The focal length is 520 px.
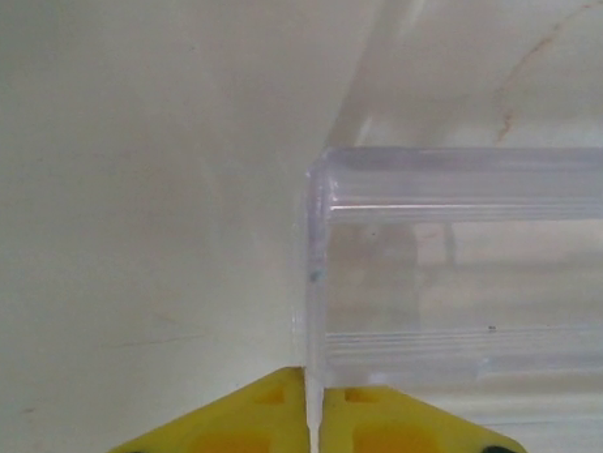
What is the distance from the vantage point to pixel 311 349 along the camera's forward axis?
0.14 metres

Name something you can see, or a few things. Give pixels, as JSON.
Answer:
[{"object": "clear plastic box", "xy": [516, 285]}]

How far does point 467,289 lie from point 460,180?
28 millimetres

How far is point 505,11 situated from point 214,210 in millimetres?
83

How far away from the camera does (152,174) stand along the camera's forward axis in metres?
0.12

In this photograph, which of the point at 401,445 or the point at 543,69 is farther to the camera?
the point at 543,69

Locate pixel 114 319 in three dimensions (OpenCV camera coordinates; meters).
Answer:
(-0.048, 0.024, 0.133)

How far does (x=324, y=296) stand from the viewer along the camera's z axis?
13.2 cm

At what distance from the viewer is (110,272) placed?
0.13 meters

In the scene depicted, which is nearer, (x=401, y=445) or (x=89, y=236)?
(x=401, y=445)

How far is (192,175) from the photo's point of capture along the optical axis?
0.12 metres

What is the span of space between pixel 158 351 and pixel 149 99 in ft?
0.21

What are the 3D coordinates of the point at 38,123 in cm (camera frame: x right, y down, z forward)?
(-6.2, -2.4, 12.1)

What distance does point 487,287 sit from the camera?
0.431ft

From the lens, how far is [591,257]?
0.13 meters

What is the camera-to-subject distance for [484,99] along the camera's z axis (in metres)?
0.12

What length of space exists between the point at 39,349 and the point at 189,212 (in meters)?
0.06

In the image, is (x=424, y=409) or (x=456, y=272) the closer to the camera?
(x=424, y=409)
